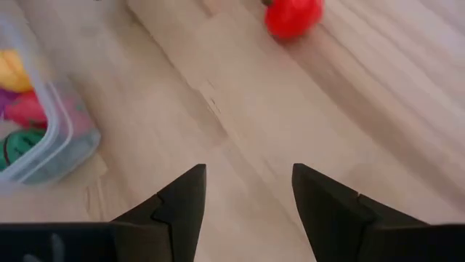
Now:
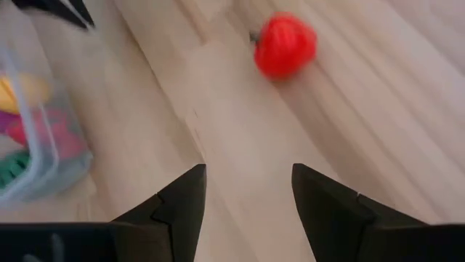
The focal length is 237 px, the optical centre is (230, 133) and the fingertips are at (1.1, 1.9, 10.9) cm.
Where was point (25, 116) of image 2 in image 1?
[40, 91]
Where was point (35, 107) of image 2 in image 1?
[47, 85]
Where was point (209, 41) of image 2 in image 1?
[215, 14]
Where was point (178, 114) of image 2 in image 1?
[192, 86]
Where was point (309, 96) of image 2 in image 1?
[321, 56]
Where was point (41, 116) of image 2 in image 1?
[53, 94]
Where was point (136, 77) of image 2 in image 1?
[144, 56]
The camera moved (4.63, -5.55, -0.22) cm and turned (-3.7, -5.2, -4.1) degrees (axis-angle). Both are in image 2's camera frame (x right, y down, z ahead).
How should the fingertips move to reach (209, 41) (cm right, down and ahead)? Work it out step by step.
Match in image 1: (215, 14)
Lens distortion: small
Corrected for the turn = (215, 14) rotated by (3.7, 5.2, 4.1) degrees = (246, -6)
Shift in y = -6 - 41 = -47 px
Pixels from centre = -6 - 133 = -139 px
Depth = (focal length * move down - pixels from centre * move ahead) / shift = (237 * (-5.55) - (-139) * (-0.22)) / (-47) = (-1315.35 - 30.58) / (-47) = -1345.93 / (-47) = 28.6 cm
Right of the camera = (x - centre x) * depth / focal length = (209 - 230) * 28.6 / 237 = -2.5 cm
Down from the camera = (y - centre y) * depth / focal length = (41 - 133) * 28.6 / 237 = -11.1 cm
Offset = (right, down, depth) - fingertips = (-2.5, -11.1, 28.6) - (1.1, 1.9, 10.9) = (-3.6, -13.0, 17.7) cm
Between the fingers? no
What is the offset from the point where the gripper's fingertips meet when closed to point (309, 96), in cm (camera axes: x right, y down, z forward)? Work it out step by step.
Match in image 1: (321, 56)
Lens distortion: small
Corrected for the turn = (321, 56) rotated by (3.7, 5.2, 4.1) degrees = (355, 43)
Shift in y = 43 - 96 = -53 px
Pixels from centre = 43 - 133 = -90 px
Depth = (focal length * move down - pixels from centre * move ahead) / shift = (237 * (-5.55) - (-90) * (-0.22)) / (-53) = (-1315.35 - 19.8) / (-53) = -1335.15 / (-53) = 25.2 cm
Right of the camera = (x - centre x) * depth / focal length = (309 - 230) * 25.2 / 237 = 8.4 cm
Down from the camera = (y - centre y) * depth / focal length = (96 - 133) * 25.2 / 237 = -3.9 cm
Offset = (right, down, depth) - fingertips = (8.4, -3.9, 25.2) - (1.1, 1.9, 10.9) = (7.3, -5.8, 14.3) cm
Between the fingers? no
